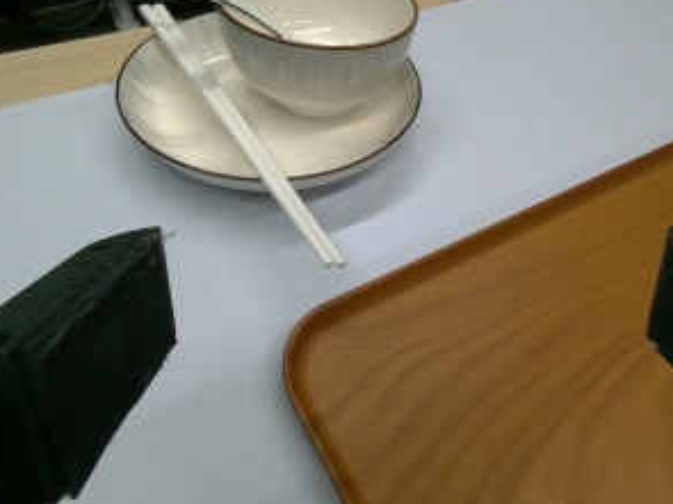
- the surface at [172, 147] distance from viewpoint: 29.1cm.
- depth to the tray at [530, 347]: 22.5cm.
- the tray at [530, 347] to the surface at [211, 160] straight line: 19.9cm.
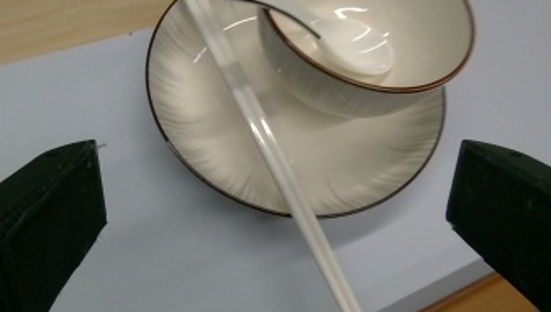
- the plate at [207, 119] distance from viewpoint: 21.7cm.
- depth to the surface at [40, 263]: 6.4cm.
- the surface at [277, 256] to the surface at [253, 268] straight line: 1.5cm.
